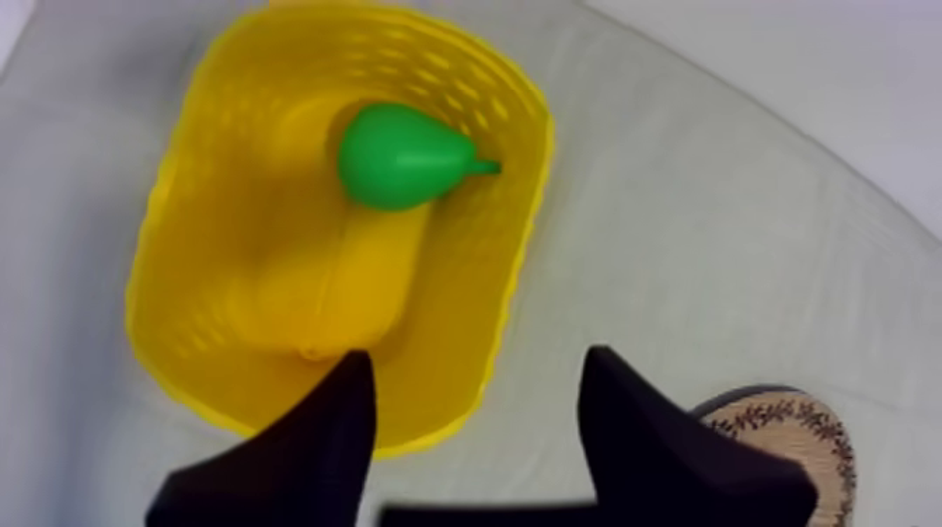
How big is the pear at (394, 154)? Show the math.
True span ≈ 7.3 cm
Endpoints: (339, 178), (454, 130)
Apparent span = √((454 − 339)² + (178 − 130)²) = 125 px
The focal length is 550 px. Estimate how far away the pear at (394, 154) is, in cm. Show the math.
Distance = focal length × true span / apparent span = 550 × 7.3 / 125 = 32.1 cm
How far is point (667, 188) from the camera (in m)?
0.399
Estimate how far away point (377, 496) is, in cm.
36.1
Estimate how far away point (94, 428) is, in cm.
32.4
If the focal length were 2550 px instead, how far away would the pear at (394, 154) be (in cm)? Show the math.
Distance = focal length × true span / apparent span = 2550 × 7.3 / 125 = 148.9 cm
